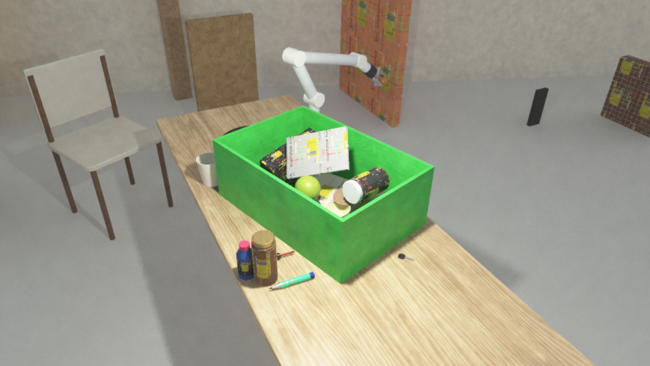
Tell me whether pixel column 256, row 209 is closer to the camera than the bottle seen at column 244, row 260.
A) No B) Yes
A
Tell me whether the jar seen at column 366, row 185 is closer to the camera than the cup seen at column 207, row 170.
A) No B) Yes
B
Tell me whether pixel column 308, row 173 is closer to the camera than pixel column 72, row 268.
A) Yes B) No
A
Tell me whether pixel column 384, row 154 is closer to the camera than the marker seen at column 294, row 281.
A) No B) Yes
A
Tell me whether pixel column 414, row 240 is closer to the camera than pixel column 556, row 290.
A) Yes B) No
A
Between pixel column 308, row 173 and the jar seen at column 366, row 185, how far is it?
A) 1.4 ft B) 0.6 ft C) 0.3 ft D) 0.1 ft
B
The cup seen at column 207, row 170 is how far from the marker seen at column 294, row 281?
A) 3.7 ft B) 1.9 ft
B
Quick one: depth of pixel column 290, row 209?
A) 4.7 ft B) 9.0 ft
A
